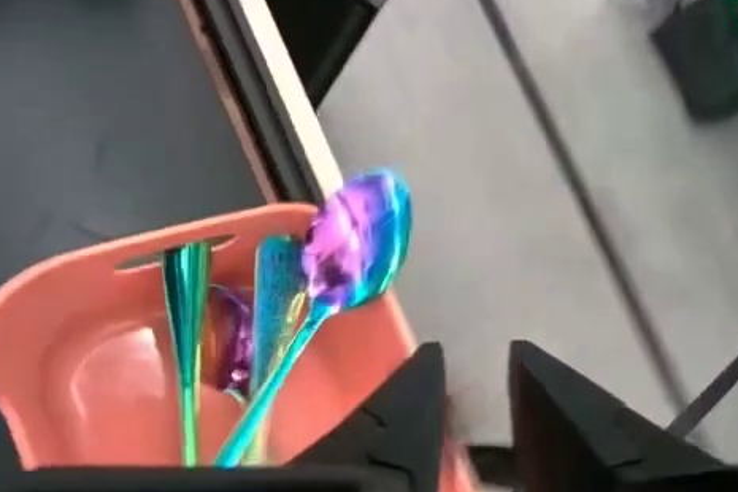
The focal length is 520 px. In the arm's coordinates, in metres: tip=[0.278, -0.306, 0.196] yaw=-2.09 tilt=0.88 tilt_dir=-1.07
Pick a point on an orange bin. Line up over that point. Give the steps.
Orange bin: at (64, 348)
Spot straight below the gripper: (267, 422)
Gap right in the picture ≈ -0.083 m
Gap up in the picture ≈ 0.026 m
Picture right, in the arm's axes = (cos(yaw), sin(yaw)) = (cos(-2.09), sin(-2.09)) = (-0.496, -0.868)
Picture up, in the arm's axes = (-sin(yaw), cos(yaw)) = (0.868, -0.496)
Move = gap right × picture right + gap up × picture up = -0.083 × (-0.496, -0.868) + 0.026 × (0.868, -0.496) = (0.064, 0.059) m
Goal = tip + move = (0.278, -0.306) + (0.064, 0.059) = (0.342, -0.247) m
Distance to move = √(0.064² + 0.059²) = 0.087 m
Lined up to begin with (within 0.02 m)? 0.087 ≥ 0.02, so no
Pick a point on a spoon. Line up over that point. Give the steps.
Spoon: at (361, 227)
Spot straight below the gripper: (267, 422)
Gap right in the picture ≈ 0.008 m
Gap up in the picture ≈ 0.068 m
Picture right, in the arm's axes = (cos(yaw), sin(yaw)) = (cos(-2.09), sin(-2.09)) = (-0.496, -0.868)
Picture up, in the arm's axes = (-sin(yaw), cos(yaw)) = (0.868, -0.496)
Move = gap right × picture right + gap up × picture up = 0.008 × (-0.496, -0.868) + 0.068 × (0.868, -0.496) = (0.055, -0.041) m
Goal = tip + move = (0.278, -0.306) + (0.055, -0.041) = (0.333, -0.347) m
Distance to move = √(0.055² + (-0.041)²) = 0.069 m
Lined up to begin with (within 0.02 m)? 0.069 ≥ 0.02, so no
